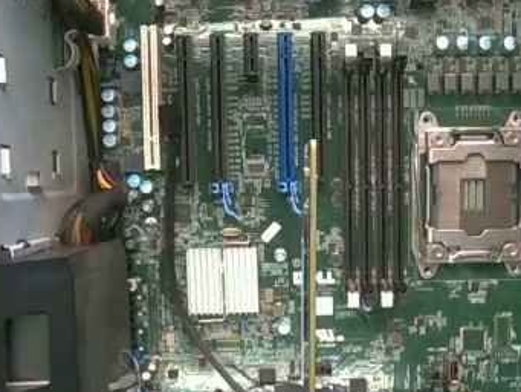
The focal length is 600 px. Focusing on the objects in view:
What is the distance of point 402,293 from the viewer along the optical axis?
1.204 ft

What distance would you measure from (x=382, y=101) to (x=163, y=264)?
17.0 centimetres

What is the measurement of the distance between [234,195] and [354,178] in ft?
0.25

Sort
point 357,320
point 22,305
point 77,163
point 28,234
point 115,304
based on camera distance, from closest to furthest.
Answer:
1. point 22,305
2. point 28,234
3. point 115,304
4. point 77,163
5. point 357,320

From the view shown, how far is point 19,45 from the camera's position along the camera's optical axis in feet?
0.92

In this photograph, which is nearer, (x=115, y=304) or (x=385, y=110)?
(x=115, y=304)

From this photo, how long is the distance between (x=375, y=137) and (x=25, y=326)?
229 mm

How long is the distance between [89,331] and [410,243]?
0.20 m

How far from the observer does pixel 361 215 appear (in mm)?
374

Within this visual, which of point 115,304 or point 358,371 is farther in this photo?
point 358,371

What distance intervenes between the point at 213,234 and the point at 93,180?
8.0 cm

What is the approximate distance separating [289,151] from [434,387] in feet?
0.58

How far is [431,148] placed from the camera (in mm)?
371

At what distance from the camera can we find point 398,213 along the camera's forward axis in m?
0.37

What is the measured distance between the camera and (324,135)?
37.4cm

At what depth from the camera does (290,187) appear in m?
0.36

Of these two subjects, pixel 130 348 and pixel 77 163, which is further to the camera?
pixel 130 348

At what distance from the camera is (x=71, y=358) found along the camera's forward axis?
0.866 ft

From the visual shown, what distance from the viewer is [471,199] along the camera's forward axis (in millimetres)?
373

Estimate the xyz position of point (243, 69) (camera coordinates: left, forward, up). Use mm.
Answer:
(10, 371, 76)

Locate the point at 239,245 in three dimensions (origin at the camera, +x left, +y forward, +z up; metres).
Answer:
(0.013, 0.378, -0.031)

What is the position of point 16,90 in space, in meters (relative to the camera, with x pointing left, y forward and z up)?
(0.110, 0.275, 0.047)

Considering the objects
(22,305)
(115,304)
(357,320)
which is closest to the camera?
(22,305)
